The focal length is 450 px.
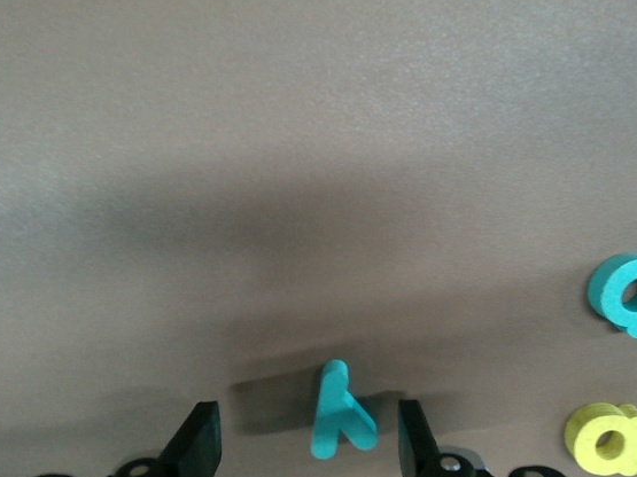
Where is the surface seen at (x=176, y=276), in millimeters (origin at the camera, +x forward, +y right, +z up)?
(152, -48, -13)

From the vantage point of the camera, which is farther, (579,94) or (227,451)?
(227,451)

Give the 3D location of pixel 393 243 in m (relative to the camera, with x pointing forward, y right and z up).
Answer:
(0.146, 0.025, -0.002)

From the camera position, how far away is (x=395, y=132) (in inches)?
5.45

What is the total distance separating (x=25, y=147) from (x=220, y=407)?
109 millimetres

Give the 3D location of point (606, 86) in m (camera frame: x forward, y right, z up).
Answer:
(0.132, 0.088, 0.046)

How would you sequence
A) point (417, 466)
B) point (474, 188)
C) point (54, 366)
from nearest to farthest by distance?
point (417, 466), point (474, 188), point (54, 366)

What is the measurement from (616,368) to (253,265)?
132 mm

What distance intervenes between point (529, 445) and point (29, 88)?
0.208 m

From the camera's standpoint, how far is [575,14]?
129 millimetres

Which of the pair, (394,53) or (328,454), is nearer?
(394,53)

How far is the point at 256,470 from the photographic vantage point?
16.6 centimetres

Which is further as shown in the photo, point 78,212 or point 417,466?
point 78,212

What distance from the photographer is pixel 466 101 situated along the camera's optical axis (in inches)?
5.33

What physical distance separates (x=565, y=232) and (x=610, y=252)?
0.056ft

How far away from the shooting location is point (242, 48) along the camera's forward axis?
136mm

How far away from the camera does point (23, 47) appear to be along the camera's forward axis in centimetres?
14.0

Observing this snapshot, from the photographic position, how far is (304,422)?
16.1 cm

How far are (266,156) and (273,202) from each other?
0.015 metres

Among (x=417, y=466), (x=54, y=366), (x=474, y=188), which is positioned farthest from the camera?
(x=54, y=366)

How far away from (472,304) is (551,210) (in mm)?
40

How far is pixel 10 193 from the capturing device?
0.491ft

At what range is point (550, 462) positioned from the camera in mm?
158
